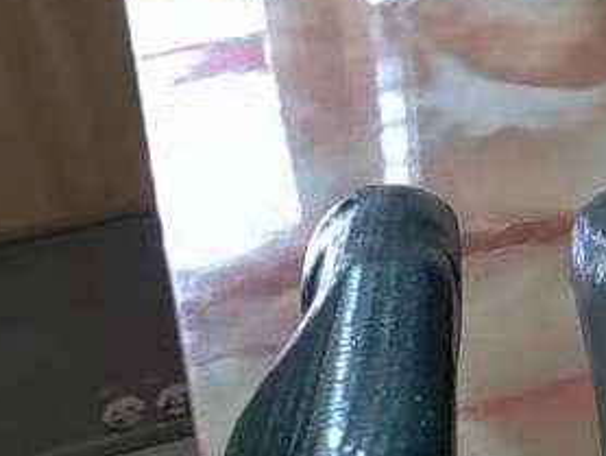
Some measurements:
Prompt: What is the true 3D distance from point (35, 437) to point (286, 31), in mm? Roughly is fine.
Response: 813 mm

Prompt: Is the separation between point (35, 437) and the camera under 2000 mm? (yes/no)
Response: Yes

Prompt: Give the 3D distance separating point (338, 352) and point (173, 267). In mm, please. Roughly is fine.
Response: 103 mm

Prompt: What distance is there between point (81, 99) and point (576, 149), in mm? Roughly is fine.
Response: 948 mm

